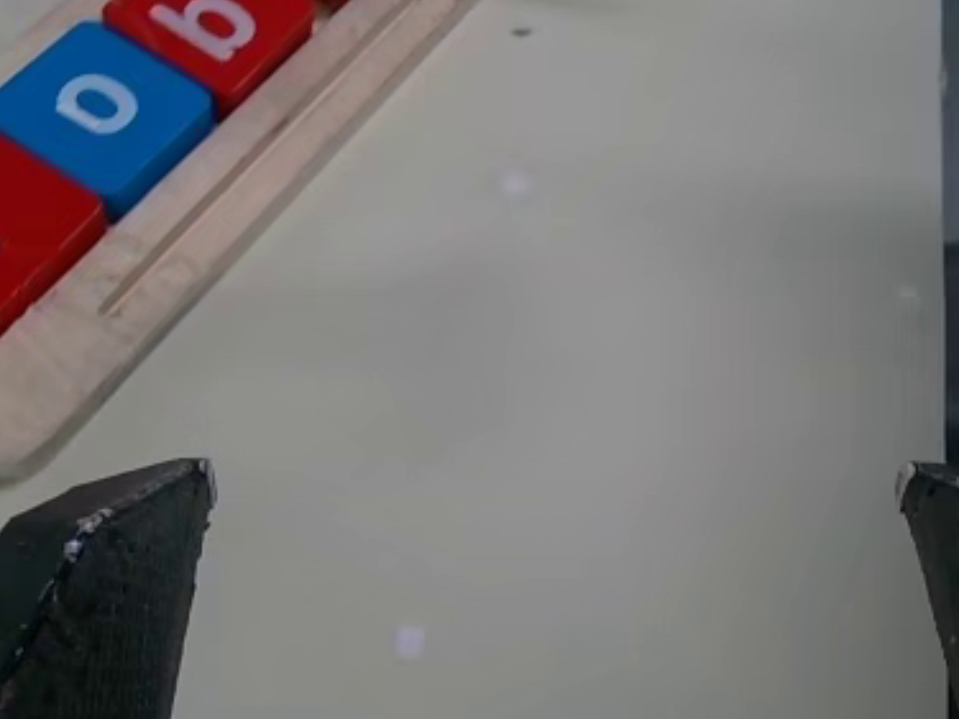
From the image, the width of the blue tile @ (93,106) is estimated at 32 mm.
